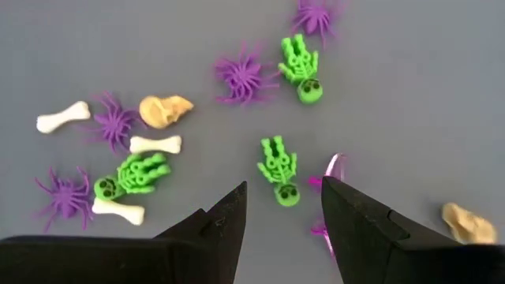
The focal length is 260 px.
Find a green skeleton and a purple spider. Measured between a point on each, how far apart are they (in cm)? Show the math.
Green skeleton: at (298, 70), depth ≈ 12.6 cm
Purple spider: at (69, 196), depth ≈ 12.5 cm
Gap in the image plane ≈ 12.9 cm
Depth gap = 12.6 - 12.5 = 0.1 cm
Distance = √(gap in the image plane² + depth gap²) = √(12.9² + 0.1²) = 12.9 cm
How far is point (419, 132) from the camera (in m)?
0.136
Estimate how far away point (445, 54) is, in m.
0.140
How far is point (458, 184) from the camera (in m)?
0.135
